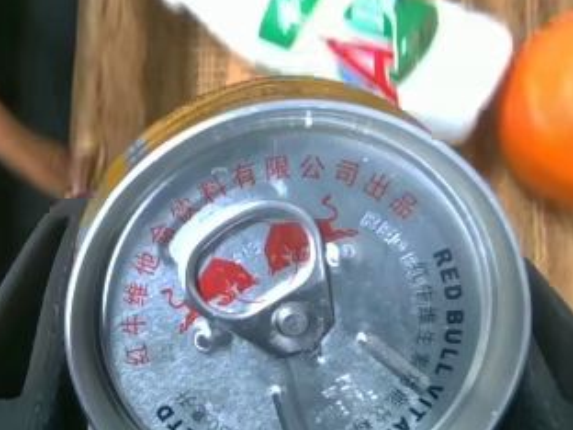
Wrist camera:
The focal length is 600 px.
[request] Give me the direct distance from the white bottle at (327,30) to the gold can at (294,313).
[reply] approx. 16.8 centimetres
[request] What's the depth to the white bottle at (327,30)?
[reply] approx. 23.2 centimetres
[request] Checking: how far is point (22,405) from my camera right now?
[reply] approx. 7.7 centimetres
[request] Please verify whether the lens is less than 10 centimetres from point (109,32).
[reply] no
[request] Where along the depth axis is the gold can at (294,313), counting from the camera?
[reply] approx. 8.6 centimetres
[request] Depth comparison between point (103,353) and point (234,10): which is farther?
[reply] point (234,10)
